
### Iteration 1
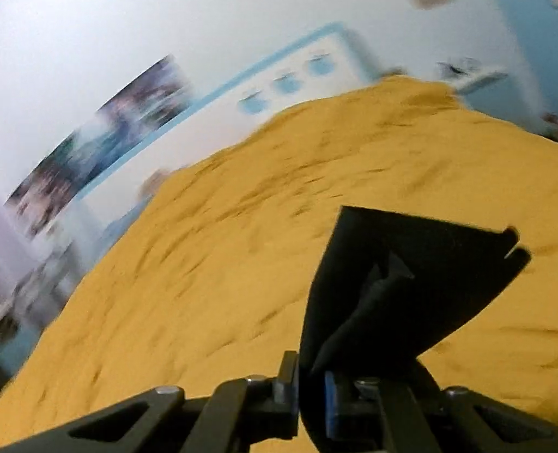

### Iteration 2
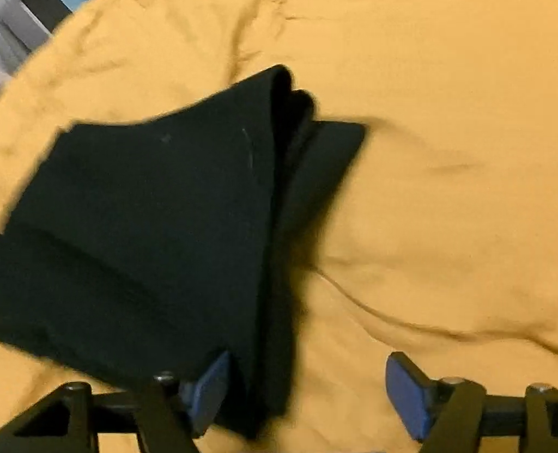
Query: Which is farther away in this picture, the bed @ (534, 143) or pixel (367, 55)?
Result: pixel (367, 55)
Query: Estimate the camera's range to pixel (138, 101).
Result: 0.40 metres
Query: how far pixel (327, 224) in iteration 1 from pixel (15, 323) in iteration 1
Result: 2.05 metres
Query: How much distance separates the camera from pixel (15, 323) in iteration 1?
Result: 1.93 metres
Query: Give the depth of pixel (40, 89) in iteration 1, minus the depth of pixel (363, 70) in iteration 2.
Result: 1.65 metres
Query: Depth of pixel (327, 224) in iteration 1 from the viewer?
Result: 0.76 metres
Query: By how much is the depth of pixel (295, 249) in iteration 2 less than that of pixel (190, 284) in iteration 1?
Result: 0.72 metres
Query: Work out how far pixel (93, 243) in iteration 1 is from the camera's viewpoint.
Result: 2.19 metres
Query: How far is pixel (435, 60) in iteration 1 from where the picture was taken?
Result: 1.80 metres
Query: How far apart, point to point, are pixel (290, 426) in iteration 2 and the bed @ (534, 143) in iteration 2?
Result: 0.21 metres
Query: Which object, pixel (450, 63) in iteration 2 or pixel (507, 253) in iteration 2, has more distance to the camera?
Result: pixel (450, 63) in iteration 2
